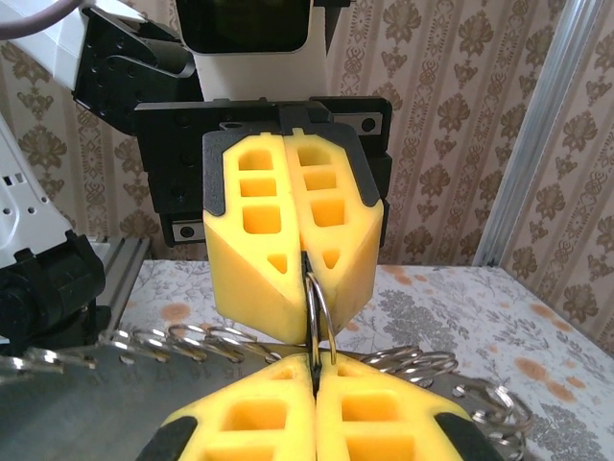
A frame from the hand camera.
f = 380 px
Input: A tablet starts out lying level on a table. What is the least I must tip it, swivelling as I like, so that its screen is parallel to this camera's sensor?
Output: Approx. 66°.
